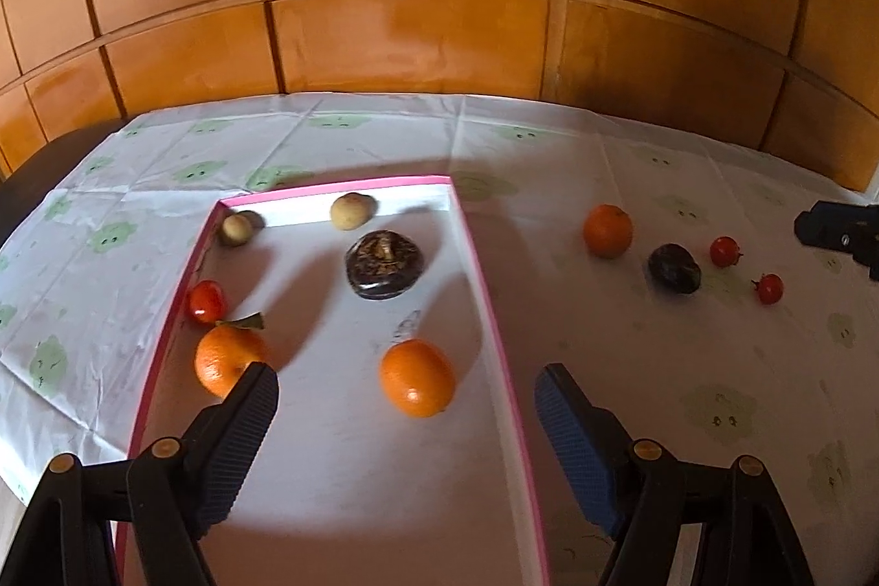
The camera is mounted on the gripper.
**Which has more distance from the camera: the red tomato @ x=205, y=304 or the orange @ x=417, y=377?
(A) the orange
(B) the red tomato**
B

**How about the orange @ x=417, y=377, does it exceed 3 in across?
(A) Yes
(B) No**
B

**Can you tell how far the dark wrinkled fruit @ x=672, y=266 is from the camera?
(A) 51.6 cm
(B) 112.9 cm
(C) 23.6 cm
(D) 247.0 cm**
C

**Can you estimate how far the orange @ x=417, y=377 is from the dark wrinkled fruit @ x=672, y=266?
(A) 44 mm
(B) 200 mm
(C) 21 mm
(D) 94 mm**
B

